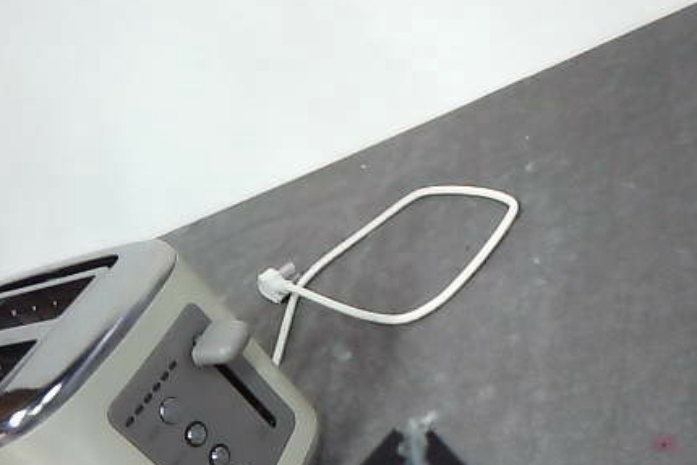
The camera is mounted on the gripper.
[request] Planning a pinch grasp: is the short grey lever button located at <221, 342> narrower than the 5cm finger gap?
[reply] Yes
